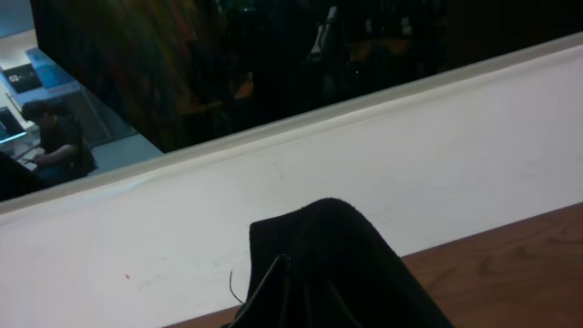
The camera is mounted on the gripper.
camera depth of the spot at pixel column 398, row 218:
62.6 centimeters
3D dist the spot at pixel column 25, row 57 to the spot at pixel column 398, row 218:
71.6 centimeters
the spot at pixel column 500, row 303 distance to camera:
53.6 centimeters
